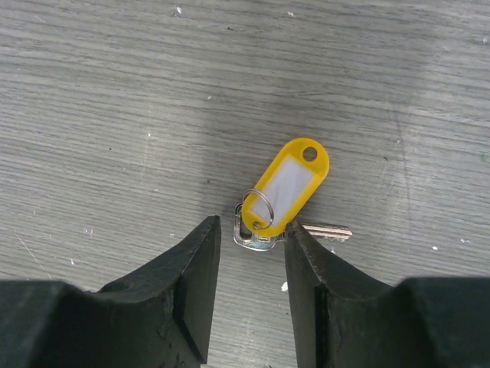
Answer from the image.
1. how far the yellow key tag at (294, 175) from gripper fingers
Round it.
about 0.03 metres
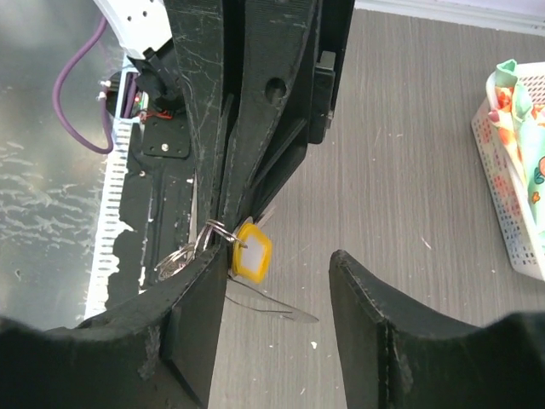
2. how far the yellow key tag at (252, 256) from gripper fingers
Round it.
about 0.02 metres
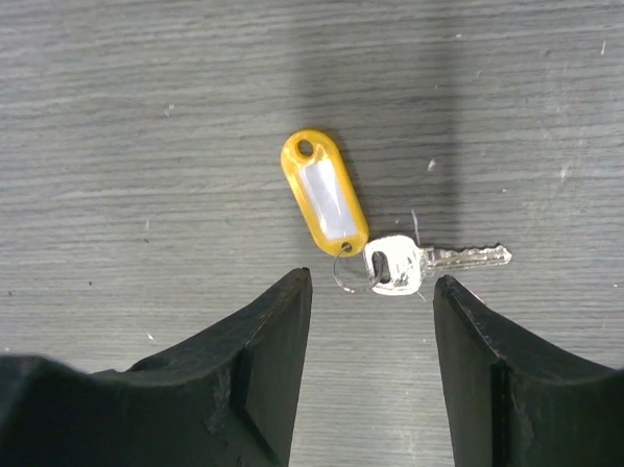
3. how far the key at (416, 263) from gripper fingers
Round it.
about 0.03 metres
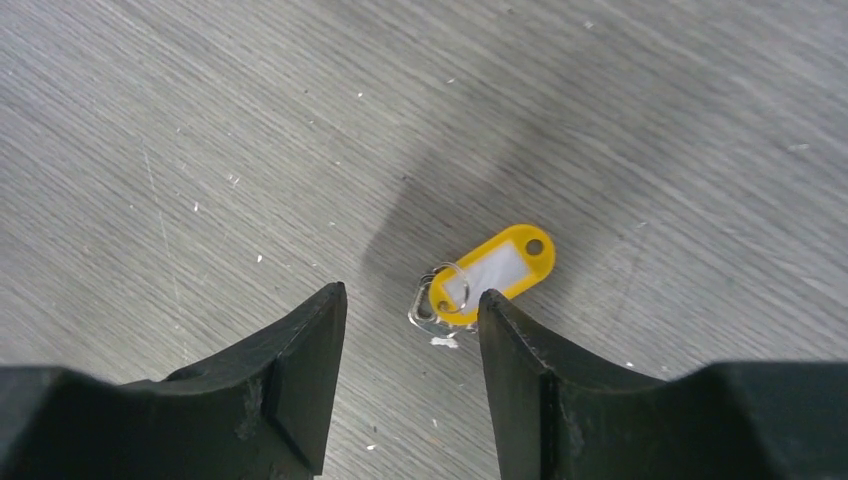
4. how far the yellow-tagged key at (507, 264) from gripper fingers
Round it.
about 0.04 metres
